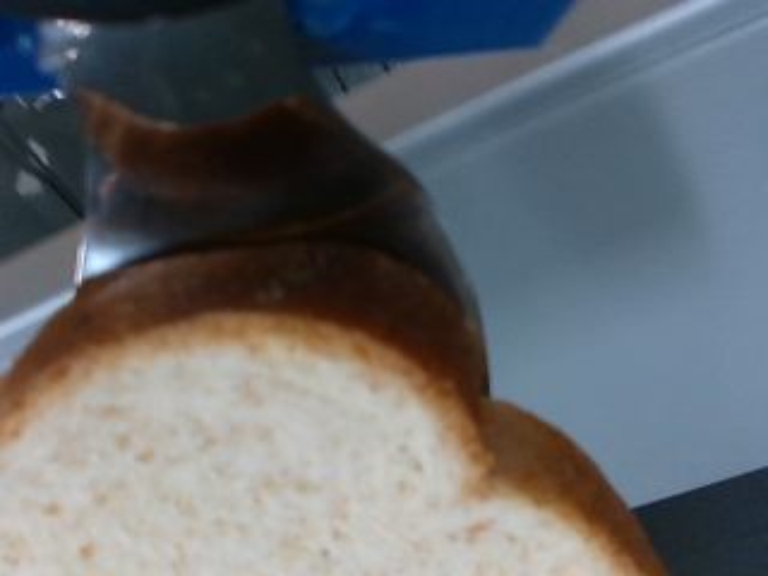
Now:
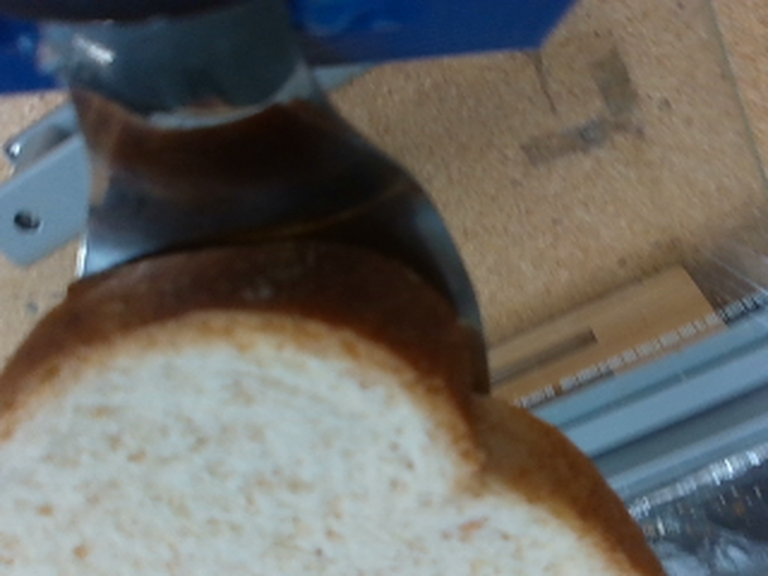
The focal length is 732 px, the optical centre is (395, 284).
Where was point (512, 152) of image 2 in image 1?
out of view
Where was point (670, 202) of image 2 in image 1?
out of view
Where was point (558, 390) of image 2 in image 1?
out of view
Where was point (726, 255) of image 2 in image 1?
out of view
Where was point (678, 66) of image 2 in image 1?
out of view
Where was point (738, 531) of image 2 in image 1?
out of view
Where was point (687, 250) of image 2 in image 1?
out of view
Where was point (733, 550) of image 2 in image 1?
out of view
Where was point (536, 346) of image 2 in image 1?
out of view
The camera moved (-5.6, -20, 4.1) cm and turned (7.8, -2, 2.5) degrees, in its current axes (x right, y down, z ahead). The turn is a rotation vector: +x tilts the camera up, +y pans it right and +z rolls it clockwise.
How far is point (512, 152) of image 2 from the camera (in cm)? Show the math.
In image 1: out of view, so can't triangulate
Depth by eye ≈ 27.5 cm
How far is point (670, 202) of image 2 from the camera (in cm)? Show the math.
In image 1: out of view, so can't triangulate
Depth by eye ≈ 28.9 cm
